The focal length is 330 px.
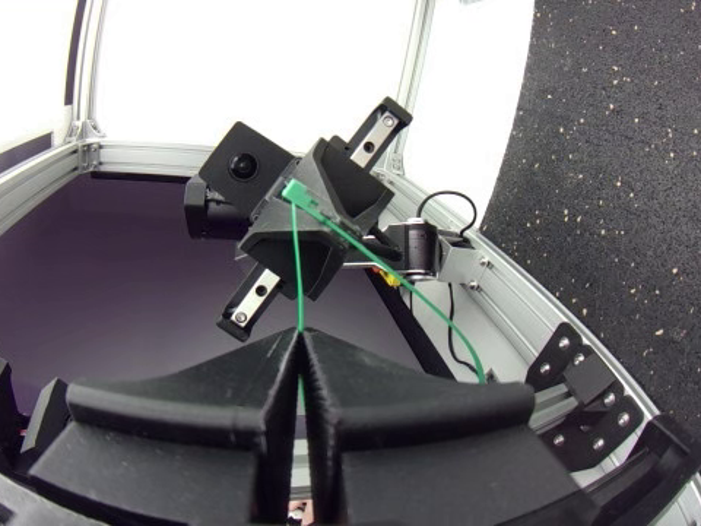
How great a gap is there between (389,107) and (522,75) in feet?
1.282

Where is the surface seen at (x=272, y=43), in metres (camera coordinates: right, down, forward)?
(-0.156, -0.479, 0.594)

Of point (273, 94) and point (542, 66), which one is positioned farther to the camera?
point (273, 94)

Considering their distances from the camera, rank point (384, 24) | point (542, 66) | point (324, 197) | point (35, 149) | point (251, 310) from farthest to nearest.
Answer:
point (384, 24), point (35, 149), point (542, 66), point (251, 310), point (324, 197)

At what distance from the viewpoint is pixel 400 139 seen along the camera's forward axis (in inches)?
29.73

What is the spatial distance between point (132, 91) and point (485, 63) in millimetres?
726

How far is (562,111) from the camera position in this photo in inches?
13.21

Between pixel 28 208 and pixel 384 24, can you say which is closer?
pixel 28 208

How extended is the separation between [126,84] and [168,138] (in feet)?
0.559

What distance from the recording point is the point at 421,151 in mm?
695

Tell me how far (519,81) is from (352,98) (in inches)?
16.19

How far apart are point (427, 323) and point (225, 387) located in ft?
2.070

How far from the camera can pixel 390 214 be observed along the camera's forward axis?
75.6 cm

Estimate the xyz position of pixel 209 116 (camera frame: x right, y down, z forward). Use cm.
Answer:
(-30.5, -32.6, 63.5)

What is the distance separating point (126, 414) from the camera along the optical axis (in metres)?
0.034

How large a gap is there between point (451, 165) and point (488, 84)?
0.173 m

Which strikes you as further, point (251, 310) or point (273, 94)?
point (273, 94)

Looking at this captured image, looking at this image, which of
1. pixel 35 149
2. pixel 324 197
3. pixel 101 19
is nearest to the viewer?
pixel 324 197

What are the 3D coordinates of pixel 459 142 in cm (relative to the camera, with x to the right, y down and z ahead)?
(20.9, -22.0, 57.0)

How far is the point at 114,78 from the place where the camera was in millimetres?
510

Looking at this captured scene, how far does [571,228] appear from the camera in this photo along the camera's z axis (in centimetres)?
34.0

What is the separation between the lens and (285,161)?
0.191 meters

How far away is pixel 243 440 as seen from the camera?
0.119ft
